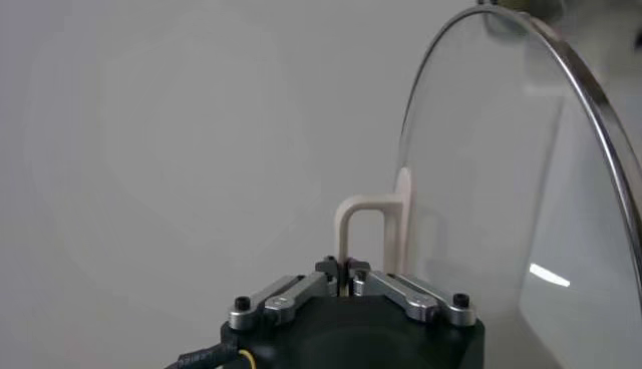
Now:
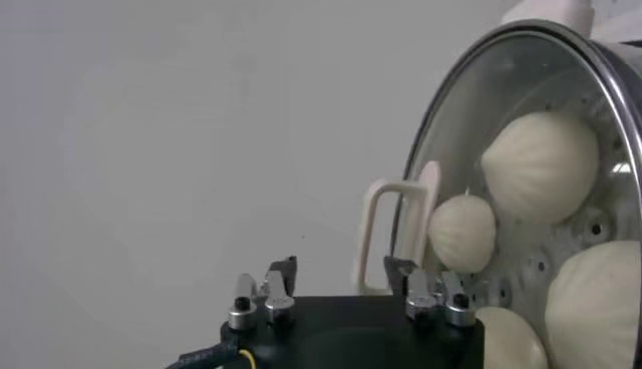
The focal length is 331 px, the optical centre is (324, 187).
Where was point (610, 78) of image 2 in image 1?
moved
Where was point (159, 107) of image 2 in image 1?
out of view
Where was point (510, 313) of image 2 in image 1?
out of view
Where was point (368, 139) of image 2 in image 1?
out of view
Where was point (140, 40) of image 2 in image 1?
out of view
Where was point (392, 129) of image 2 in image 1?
out of view
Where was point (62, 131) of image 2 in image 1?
out of view
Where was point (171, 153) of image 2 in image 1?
out of view
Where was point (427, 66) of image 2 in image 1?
out of view
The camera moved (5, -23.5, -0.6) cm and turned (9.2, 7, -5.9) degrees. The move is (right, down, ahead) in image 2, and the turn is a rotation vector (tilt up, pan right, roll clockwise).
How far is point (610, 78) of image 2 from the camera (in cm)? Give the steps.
Match in image 1: it moved, so can't triangulate
Depth by eye ≈ 12.6 cm
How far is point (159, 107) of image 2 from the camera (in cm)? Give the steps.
Match in image 1: out of view, so can't triangulate
Depth by eye ≈ 52.5 cm
